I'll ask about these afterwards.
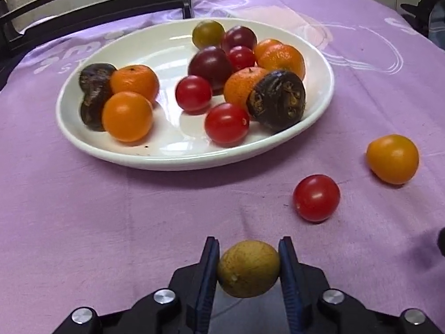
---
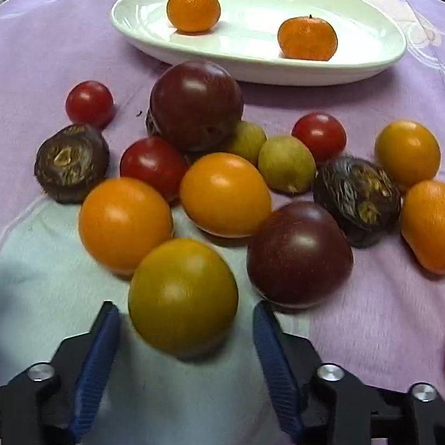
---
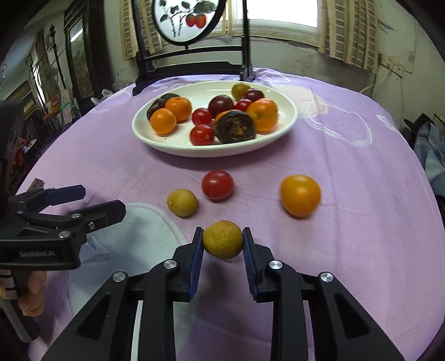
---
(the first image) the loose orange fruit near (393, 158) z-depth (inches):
6.9
